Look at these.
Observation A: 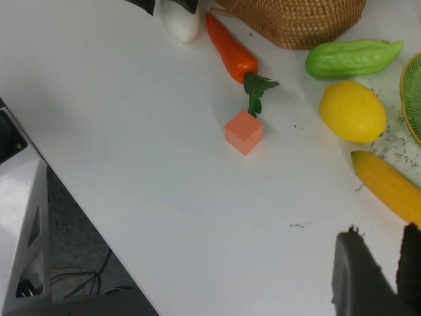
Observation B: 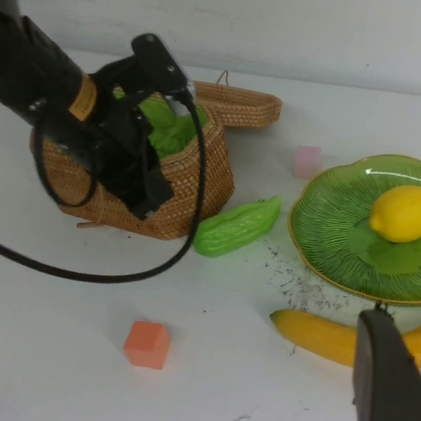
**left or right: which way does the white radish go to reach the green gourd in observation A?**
right

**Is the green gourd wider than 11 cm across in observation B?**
No.

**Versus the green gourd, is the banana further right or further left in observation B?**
right

